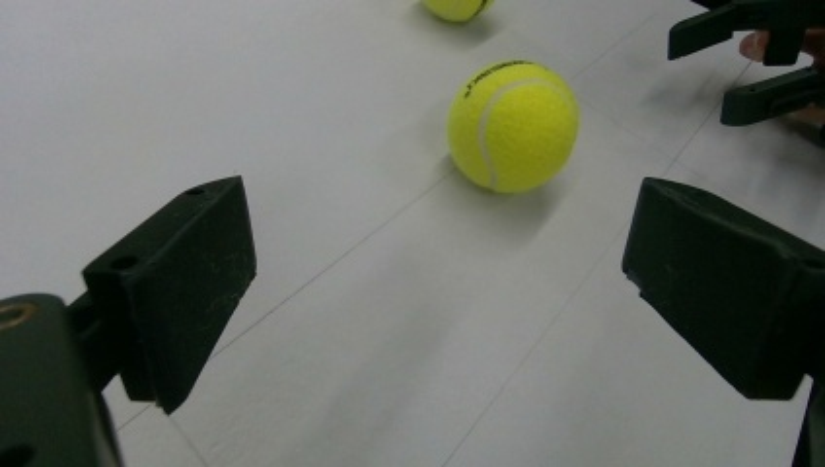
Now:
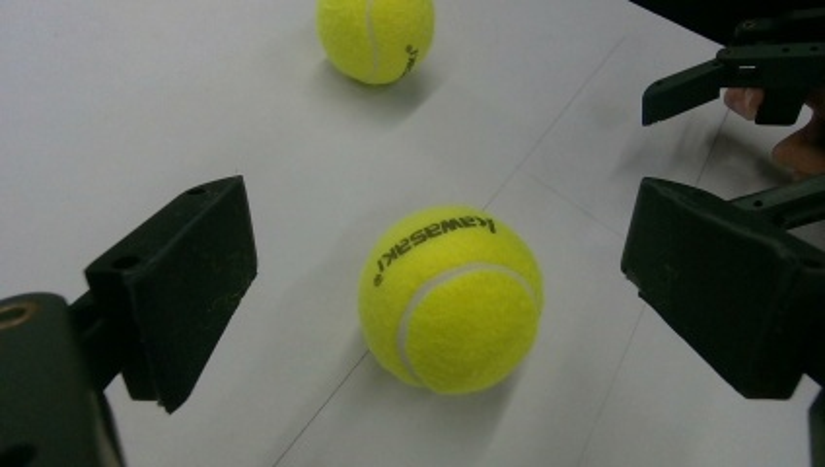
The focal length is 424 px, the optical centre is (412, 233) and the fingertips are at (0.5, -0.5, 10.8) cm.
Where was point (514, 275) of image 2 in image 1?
[562, 92]
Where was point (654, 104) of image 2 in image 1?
[677, 39]
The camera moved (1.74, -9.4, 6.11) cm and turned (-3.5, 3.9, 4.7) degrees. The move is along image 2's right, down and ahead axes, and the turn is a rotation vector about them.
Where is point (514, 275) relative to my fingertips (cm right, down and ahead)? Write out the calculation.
In image 1: (562, 92)
Lens distortion: small
Corrected for the turn = (562, 92) rotated by (3.5, -3.9, -4.7) degrees = (520, 55)
Disparity in y = 55 - 275 = -220 px
Pixels from centre = 55 - 233 = -178 px
Depth = (focal length * move down - pixels from centre * move ahead) / disparity = (424 * (-9.4) - (-178) * 6.11) / (-220) = (-3985.6 - (-1087.58)) / (-220) = -2898.02 / (-220) = 13.2 cm
Right of the camera = (x - centre x) * depth / focal length = (514 - 412) * 13.2 / 424 = 3.2 cm
Down from the camera = (y - centre y) * depth / focal length = (275 - 233) * 13.2 / 424 = 1.3 cm
Offset = (right, down, depth) - fingertips = (3.2, 1.3, 13.2) - (0.5, -0.5, 10.8) = (2.7, 1.8, 2.4) cm
Between the fingers? no
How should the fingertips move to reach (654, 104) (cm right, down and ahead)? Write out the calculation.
In image 1: (677, 39)
Lens distortion: small
Corrected for the turn = (677, 39) rotated by (3.5, -3.9, -4.7) degrees = (629, -5)
Disparity in y = -5 - 104 = -109 px
Pixels from centre = -5 - 233 = -238 px
Depth = (focal length * move down - pixels from centre * move ahead) / disparity = (424 * (-9.4) - (-238) * 6.11) / (-109) = (-3985.6 - (-1454.18)) / (-109) = -2531.42 / (-109) = 23.2 cm
Right of the camera ≈ 13.4 cm
Down from the camera ≈ -7.2 cm
Offset = (right, down, depth) - fingertips = (13.4, -7.2, 23.2) - (0.5, -0.5, 10.8) = (12.9, -6.7, 12.4) cm
Between the fingers? no
